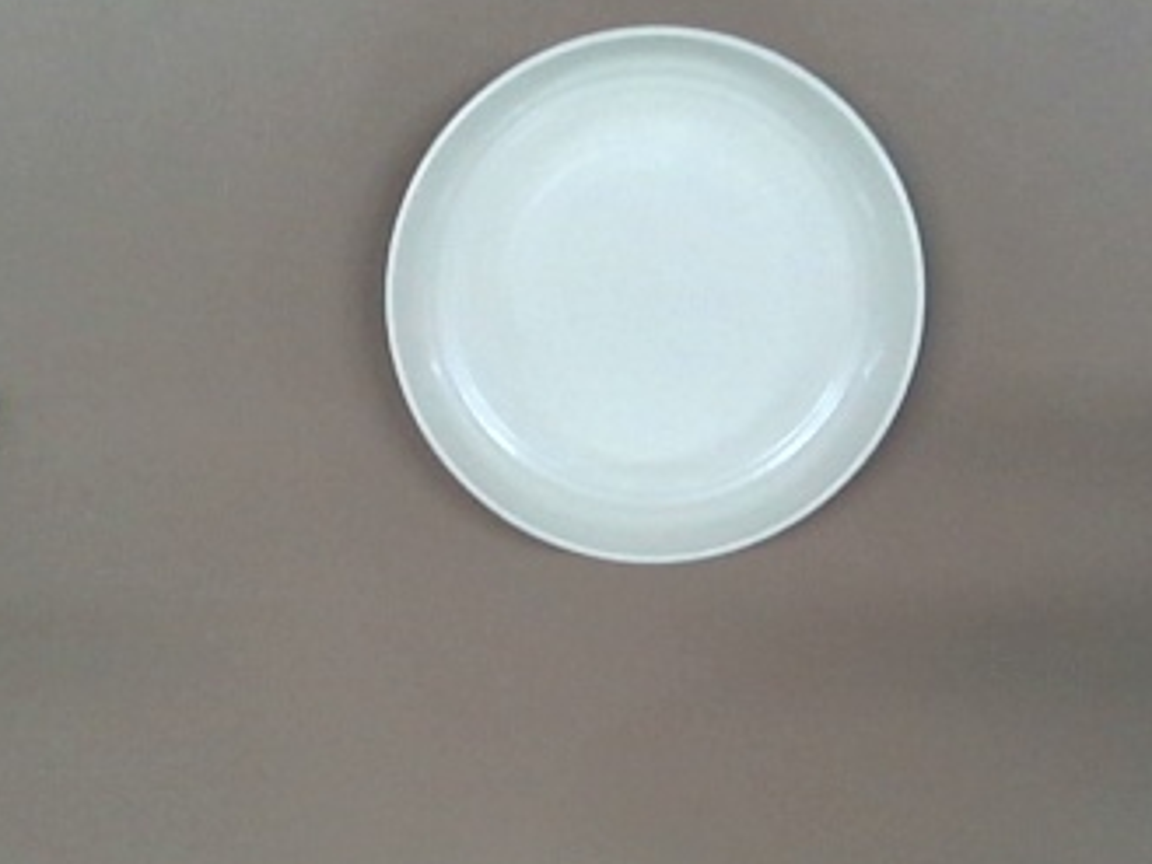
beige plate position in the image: (656, 295)
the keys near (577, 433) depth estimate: Keys not visible.
